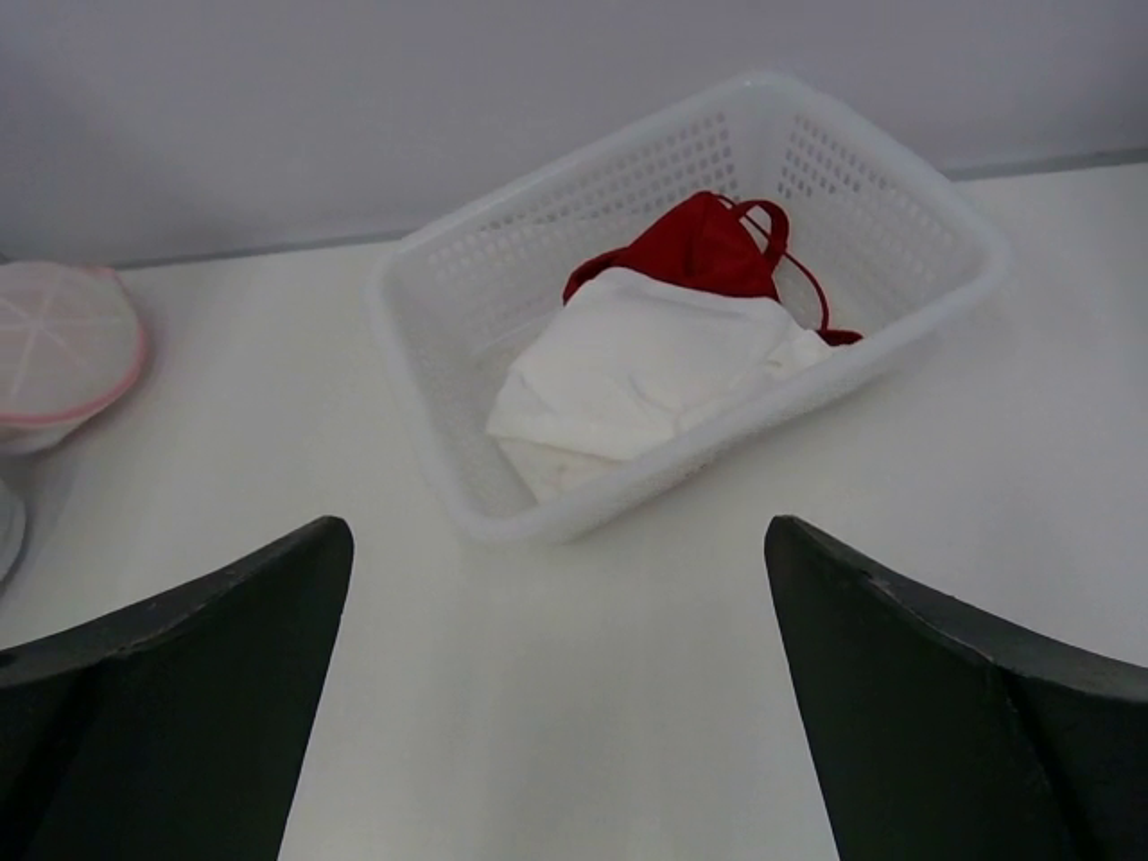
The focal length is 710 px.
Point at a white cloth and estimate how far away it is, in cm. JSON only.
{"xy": [643, 357], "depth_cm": 43.5}
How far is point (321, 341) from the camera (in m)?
0.62
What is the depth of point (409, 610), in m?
0.46
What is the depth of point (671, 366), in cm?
43.2
